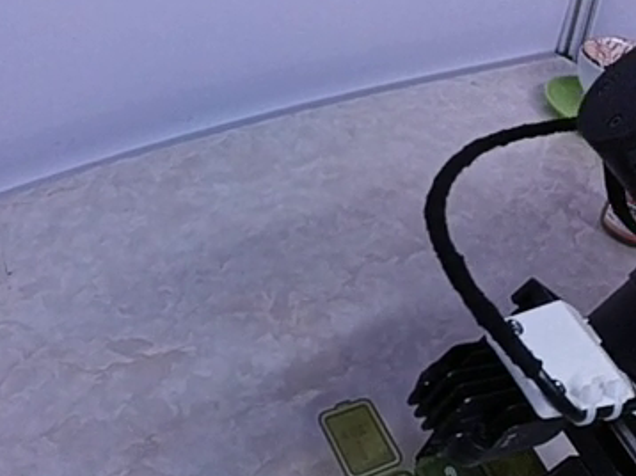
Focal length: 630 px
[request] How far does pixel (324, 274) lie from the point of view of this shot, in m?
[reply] About 0.42 metres.
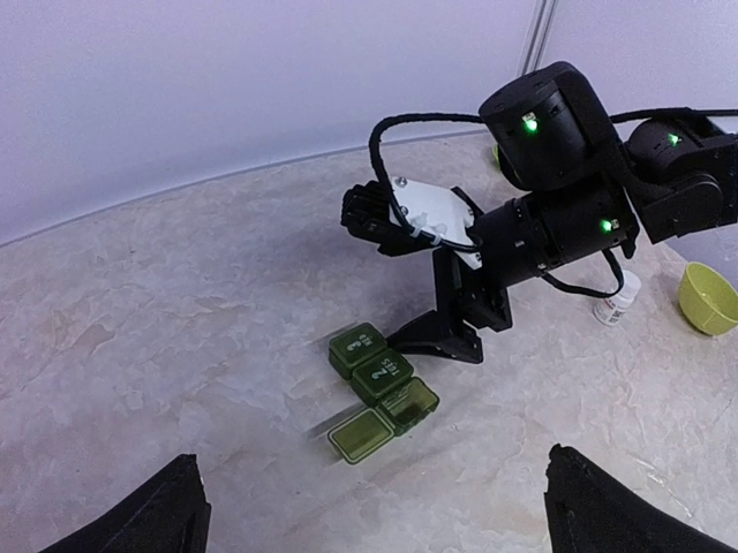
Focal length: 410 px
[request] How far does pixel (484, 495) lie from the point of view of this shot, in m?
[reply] About 0.25 metres.
